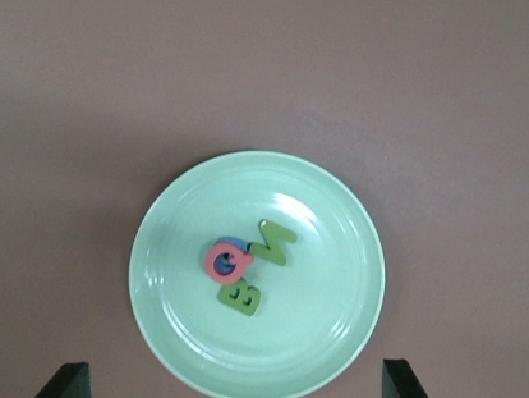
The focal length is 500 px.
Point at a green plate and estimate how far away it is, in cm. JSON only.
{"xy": [275, 353], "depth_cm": 40.1}
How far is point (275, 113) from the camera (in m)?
0.401
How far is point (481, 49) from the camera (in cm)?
40.2
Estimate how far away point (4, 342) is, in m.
0.404
